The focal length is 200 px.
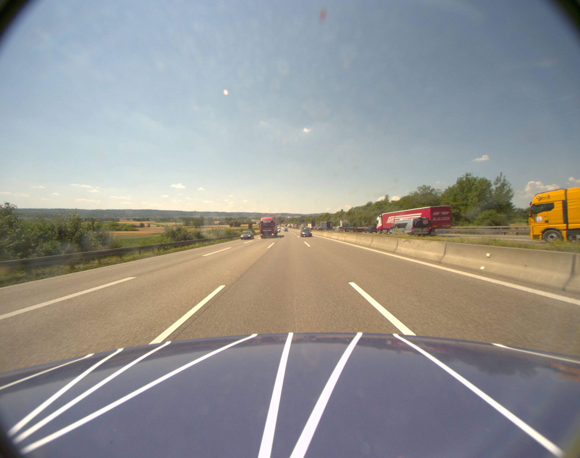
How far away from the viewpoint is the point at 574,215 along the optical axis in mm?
13084

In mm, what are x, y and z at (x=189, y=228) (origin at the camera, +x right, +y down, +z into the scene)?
(-14160, -412, 28257)

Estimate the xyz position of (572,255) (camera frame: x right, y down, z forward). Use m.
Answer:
(6.82, 0.58, 4.95)

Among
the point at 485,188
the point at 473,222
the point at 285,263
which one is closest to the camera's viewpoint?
the point at 285,263

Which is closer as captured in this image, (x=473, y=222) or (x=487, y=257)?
(x=487, y=257)

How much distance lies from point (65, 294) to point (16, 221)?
934cm

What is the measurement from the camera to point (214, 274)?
7935 mm

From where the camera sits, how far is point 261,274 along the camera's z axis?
7.72m

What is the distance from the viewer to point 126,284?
691cm

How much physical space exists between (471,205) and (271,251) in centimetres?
5377

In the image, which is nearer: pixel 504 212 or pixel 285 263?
pixel 285 263

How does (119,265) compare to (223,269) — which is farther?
(119,265)

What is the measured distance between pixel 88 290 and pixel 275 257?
8.05 m

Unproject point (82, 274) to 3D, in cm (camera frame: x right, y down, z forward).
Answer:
(-926, 192, 906)

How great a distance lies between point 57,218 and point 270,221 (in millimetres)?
26911

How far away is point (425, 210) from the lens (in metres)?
26.6

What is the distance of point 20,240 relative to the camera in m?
10.3

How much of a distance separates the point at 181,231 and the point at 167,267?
20.8m

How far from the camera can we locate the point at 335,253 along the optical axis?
13.0 metres

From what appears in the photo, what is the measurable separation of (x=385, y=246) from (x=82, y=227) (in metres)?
19.7

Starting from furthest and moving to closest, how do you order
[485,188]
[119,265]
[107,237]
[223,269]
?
[485,188] > [107,237] > [119,265] > [223,269]

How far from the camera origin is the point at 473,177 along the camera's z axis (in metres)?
52.8

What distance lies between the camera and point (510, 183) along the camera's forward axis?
46.1m
